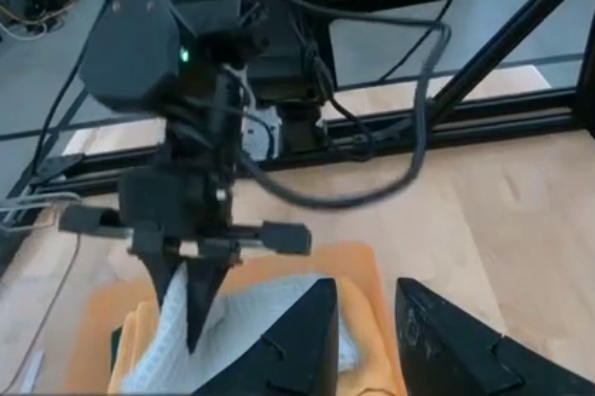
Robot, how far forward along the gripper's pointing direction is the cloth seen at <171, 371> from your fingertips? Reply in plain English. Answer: The fingertips would draw even with the cloth seen at <171, 371> after a forward move of 155 mm.
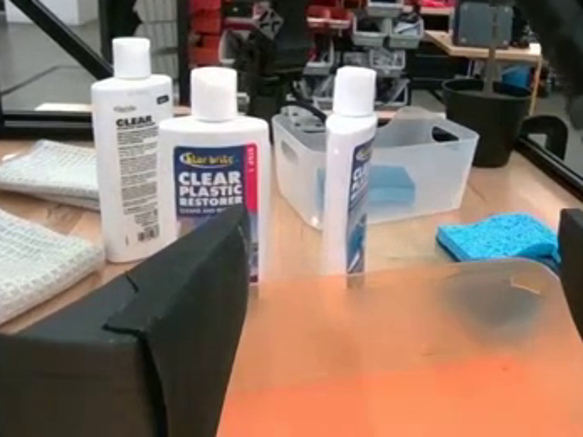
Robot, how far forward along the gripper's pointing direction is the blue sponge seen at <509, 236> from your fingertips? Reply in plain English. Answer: The fingertips would draw even with the blue sponge seen at <509, 236> after a forward move of 339 mm.
